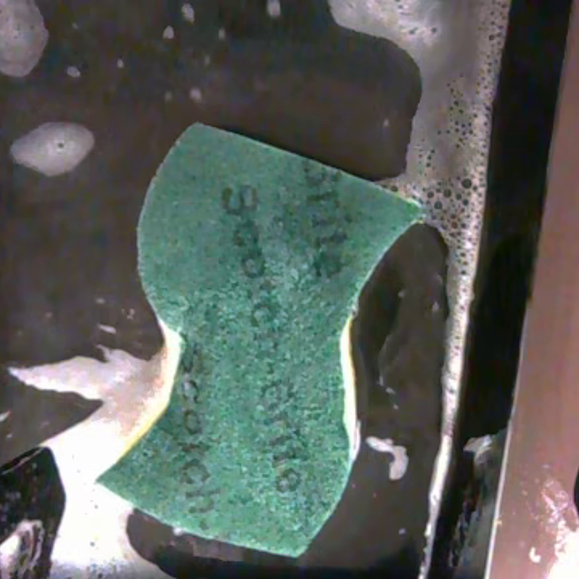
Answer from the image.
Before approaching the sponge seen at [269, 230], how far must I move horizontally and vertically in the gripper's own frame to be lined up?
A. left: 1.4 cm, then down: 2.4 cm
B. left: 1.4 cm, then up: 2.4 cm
B
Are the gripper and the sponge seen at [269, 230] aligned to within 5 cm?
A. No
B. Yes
B
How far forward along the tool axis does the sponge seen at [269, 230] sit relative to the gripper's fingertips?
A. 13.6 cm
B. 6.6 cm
B
